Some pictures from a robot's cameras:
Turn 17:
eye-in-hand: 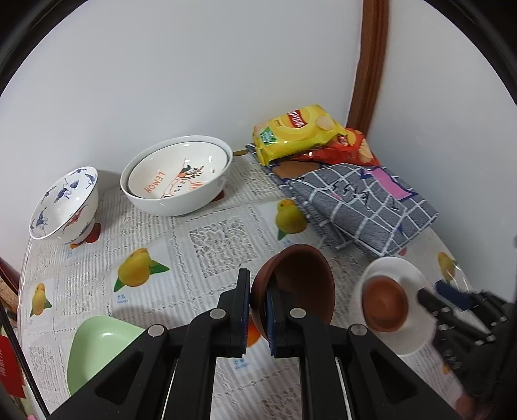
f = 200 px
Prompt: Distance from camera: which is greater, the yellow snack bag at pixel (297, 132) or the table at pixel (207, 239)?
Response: The yellow snack bag is further away.

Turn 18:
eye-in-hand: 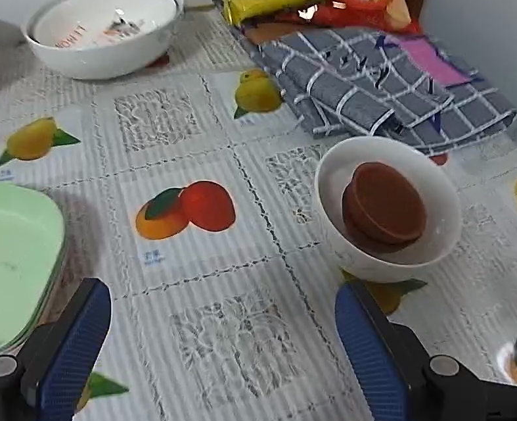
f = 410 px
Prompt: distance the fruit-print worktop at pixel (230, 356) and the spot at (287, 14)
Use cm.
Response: ~44.2 cm

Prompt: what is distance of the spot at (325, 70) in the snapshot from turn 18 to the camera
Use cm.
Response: Somewhere near 37.5 cm.

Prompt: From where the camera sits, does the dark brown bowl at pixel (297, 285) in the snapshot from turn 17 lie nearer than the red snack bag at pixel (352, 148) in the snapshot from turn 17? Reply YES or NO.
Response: YES.

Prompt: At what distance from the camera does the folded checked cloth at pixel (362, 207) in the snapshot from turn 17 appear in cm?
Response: Maybe 29.7 cm.

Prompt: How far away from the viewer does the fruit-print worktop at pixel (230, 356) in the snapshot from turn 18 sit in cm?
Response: The depth is 26.8 cm.

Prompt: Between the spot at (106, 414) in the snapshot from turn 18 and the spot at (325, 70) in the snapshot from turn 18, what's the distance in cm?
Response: My estimate is 34.9 cm.

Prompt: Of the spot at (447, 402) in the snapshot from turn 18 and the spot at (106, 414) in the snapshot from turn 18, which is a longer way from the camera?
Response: The spot at (106, 414) in the snapshot from turn 18 is the more distant one.

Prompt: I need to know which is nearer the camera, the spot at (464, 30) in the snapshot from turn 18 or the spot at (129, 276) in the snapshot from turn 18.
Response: The spot at (129, 276) in the snapshot from turn 18 is closest.

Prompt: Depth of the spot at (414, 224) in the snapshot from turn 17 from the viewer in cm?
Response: Its depth is about 28.2 cm.

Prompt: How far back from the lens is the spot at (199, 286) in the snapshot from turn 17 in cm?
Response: About 23.3 cm from the camera.

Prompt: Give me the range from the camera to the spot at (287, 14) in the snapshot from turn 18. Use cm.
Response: Depth: 50.6 cm.

